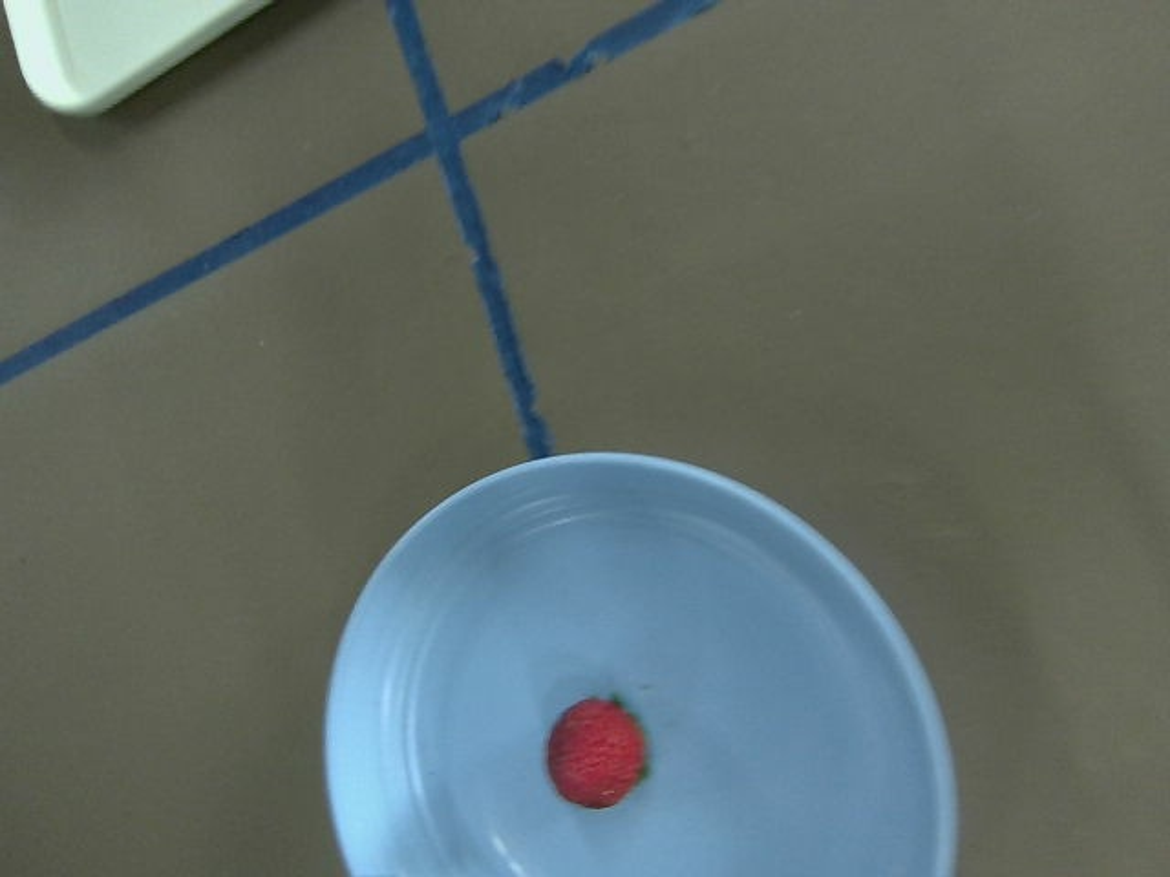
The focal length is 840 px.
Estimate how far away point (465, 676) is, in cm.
29.4
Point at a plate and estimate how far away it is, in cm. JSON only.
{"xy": [644, 580], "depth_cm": 27.1}
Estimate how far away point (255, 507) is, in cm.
32.8
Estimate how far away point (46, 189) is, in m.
0.360
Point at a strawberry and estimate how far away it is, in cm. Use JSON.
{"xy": [595, 740], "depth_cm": 25.9}
